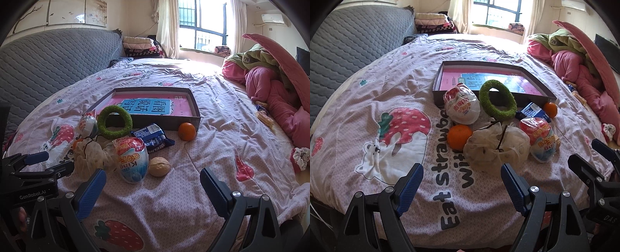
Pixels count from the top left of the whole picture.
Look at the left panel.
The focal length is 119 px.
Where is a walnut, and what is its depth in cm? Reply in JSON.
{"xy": [159, 166], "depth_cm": 17.6}
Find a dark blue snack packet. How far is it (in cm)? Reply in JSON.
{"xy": [153, 137], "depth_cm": 21.6}
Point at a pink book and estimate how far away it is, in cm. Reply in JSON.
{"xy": [151, 108], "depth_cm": 34.4}
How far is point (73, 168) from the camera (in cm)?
14.7
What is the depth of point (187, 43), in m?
2.539
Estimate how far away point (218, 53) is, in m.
2.056
